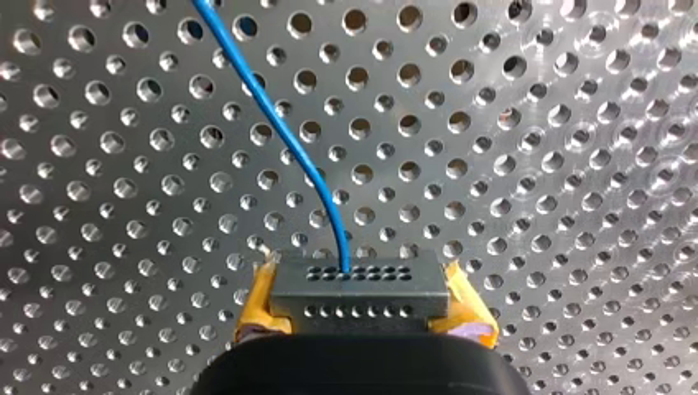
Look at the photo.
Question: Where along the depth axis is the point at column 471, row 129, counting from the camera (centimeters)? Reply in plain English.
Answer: The point at column 471, row 129 sits 20.3 centimeters from the camera.

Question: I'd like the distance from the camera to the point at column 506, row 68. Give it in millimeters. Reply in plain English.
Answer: The estimated depth of the point at column 506, row 68 from the camera is 196 millimeters.

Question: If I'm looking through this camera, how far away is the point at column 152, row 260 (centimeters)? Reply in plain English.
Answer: Looking through the camera, the point at column 152, row 260 is about 22.8 centimeters away.

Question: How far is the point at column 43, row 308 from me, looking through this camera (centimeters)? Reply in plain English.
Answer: The estimated depth of the point at column 43, row 308 from the camera is 23.9 centimeters.

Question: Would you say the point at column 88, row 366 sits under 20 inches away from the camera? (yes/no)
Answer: Yes

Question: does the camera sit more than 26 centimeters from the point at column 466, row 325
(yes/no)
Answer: No

